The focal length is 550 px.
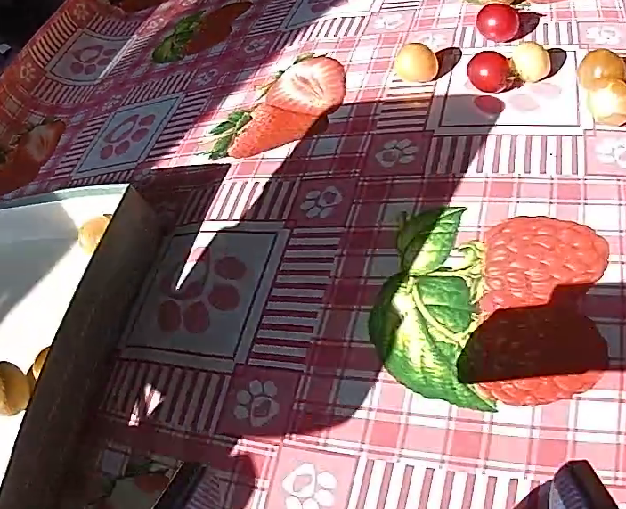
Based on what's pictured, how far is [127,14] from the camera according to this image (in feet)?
1.706

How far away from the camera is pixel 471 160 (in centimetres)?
22.8

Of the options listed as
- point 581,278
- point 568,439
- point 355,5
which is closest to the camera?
point 568,439

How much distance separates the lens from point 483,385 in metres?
0.168

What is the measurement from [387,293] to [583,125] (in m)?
0.117

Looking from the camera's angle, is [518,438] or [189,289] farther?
[189,289]

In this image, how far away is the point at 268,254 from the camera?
0.241 m

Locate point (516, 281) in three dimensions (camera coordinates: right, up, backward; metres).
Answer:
(0.072, -0.009, -0.186)

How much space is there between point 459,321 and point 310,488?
77 millimetres

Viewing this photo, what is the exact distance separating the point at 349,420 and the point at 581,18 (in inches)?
9.87

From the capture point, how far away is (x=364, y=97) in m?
0.283

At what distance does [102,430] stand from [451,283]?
160 millimetres

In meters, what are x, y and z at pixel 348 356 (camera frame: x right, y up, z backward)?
(0.013, -0.036, -0.195)

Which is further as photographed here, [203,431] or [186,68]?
[186,68]

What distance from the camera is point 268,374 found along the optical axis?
0.669 ft

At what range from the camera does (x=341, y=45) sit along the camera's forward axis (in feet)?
1.058

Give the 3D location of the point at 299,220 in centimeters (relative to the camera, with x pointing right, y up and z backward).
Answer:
(-0.6, 1.5, -24.6)

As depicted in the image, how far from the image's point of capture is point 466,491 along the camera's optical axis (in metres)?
0.150

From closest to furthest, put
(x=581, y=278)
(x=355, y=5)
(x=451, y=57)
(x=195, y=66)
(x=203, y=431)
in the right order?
(x=581, y=278), (x=203, y=431), (x=451, y=57), (x=355, y=5), (x=195, y=66)

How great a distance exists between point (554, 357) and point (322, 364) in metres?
0.082

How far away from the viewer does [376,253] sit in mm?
218

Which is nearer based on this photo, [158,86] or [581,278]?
[581,278]

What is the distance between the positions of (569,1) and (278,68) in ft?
0.602
